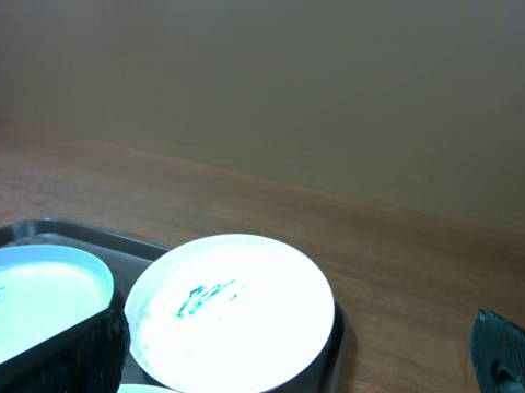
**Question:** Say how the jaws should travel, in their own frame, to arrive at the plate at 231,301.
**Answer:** 6.7 centimeters to the left, 16.2 centimeters down, 19.4 centimeters forward.

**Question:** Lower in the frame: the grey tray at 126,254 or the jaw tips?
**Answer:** The jaw tips.

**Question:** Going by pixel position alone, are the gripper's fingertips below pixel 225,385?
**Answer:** No.

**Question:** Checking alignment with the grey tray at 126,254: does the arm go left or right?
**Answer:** Left.

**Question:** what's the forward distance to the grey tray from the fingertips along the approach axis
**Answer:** ~26.7 centimeters.

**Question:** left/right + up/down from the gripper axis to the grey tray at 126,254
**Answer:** 20.1 centimeters to the left, 16.0 centimeters down.

